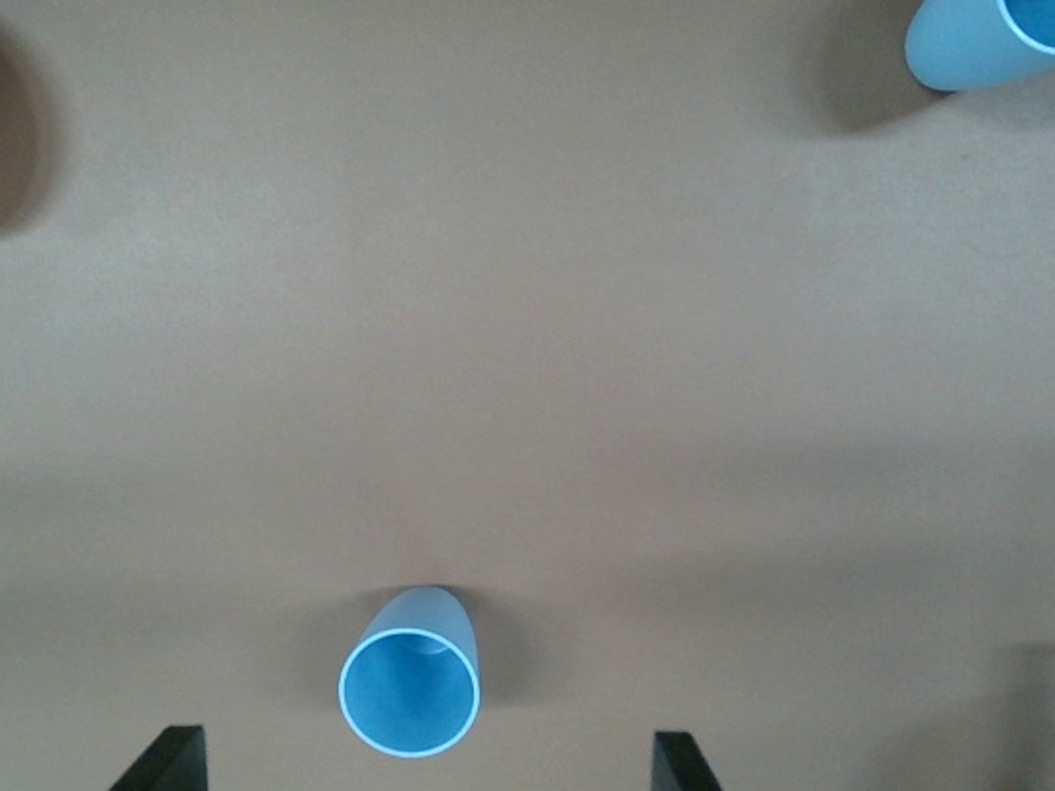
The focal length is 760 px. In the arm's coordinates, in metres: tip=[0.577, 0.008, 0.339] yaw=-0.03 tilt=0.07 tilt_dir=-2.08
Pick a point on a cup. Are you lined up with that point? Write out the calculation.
Cup: at (410, 684)
Spot straight below the gripper: (482, 469)
Gap right in the image ≈ -0.048 m
Gap up in the image ≈ -0.134 m
Image right, in the arm's axes = (cos(yaw), sin(yaw)) = (cos(-0.03), sin(-0.03)) = (1.000, -0.030)
Image up, in the arm's axes = (-sin(yaw), cos(yaw)) = (0.030, 1.000)
Move = gap right × image right + gap up × image up = -0.048 × (1.000, -0.030) + (-0.134) × (0.030, 1.000) = (-0.052, -0.133) m
Target = tip + move = (0.577, 0.008) + (-0.052, -0.133) = (0.525, -0.125) m
Distance to move = √((-0.052)² + (-0.133)²) = 0.143 m
Lined up (within 0.02 m)? 0.143 ≥ 0.02, so no
